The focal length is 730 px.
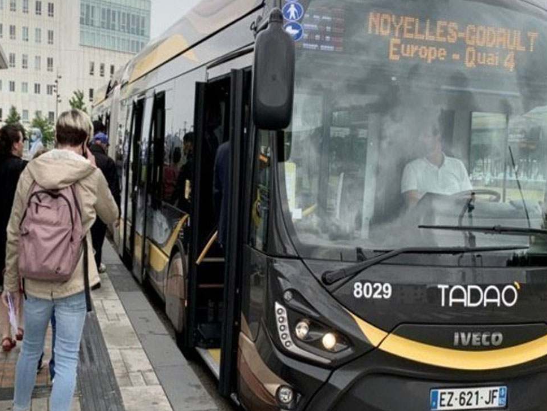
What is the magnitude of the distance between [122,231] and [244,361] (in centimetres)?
675

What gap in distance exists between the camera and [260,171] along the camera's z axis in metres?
4.17

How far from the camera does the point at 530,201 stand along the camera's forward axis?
13.8ft

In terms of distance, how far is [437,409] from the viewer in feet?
12.7

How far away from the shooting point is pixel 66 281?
3.84 metres

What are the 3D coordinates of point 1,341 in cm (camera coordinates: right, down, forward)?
(-223, 112, 603)

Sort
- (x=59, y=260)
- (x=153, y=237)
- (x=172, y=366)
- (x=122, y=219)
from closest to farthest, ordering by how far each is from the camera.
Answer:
(x=59, y=260) → (x=172, y=366) → (x=153, y=237) → (x=122, y=219)

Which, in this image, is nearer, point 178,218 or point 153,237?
point 178,218

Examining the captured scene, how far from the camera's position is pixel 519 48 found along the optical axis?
430cm

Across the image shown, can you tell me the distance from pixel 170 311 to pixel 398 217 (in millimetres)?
3123

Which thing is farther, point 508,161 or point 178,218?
point 178,218

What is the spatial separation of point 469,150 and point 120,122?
343 inches

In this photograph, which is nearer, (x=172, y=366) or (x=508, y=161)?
(x=508, y=161)

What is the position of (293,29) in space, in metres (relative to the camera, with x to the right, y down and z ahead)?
(0.11, -0.97, 4.01)

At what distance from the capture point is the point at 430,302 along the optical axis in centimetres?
387

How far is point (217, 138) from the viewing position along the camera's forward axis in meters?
5.58

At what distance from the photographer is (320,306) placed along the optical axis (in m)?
3.80

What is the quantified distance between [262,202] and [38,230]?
1.21m

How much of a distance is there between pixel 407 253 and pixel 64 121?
2.00 meters

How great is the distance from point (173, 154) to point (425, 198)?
11.3 feet

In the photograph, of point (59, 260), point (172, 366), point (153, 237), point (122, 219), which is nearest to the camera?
point (59, 260)

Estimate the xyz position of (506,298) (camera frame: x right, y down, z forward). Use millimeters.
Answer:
(1252, 501, 3966)

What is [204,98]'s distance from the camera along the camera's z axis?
547 cm
